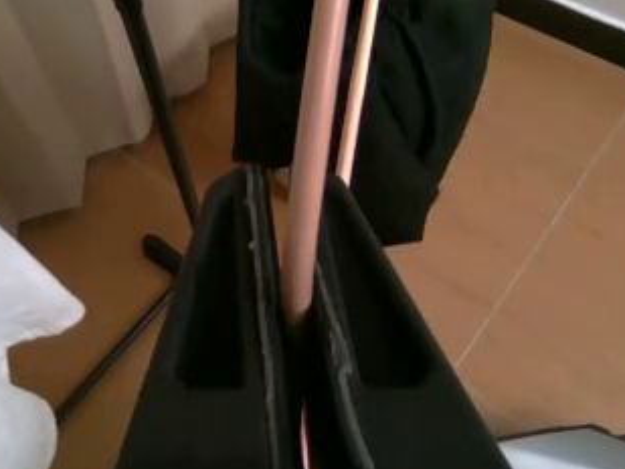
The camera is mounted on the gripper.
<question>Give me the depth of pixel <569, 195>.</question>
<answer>138.0 centimeters</answer>
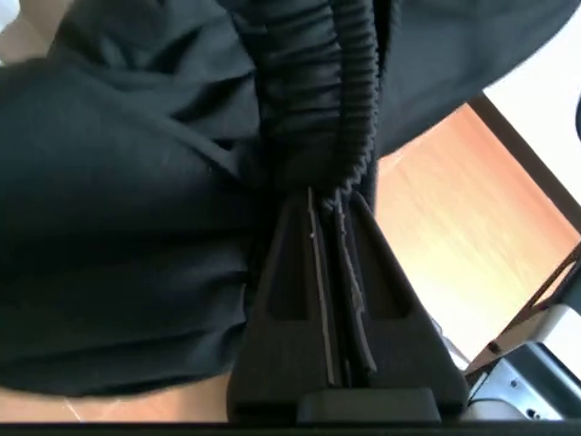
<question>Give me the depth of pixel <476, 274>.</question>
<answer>138.7 centimeters</answer>
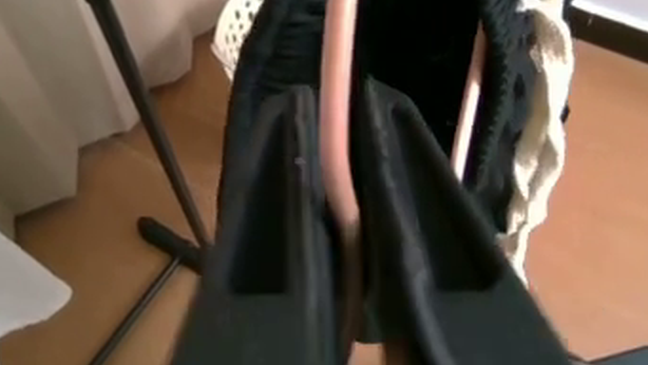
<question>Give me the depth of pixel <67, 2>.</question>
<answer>104.3 centimeters</answer>
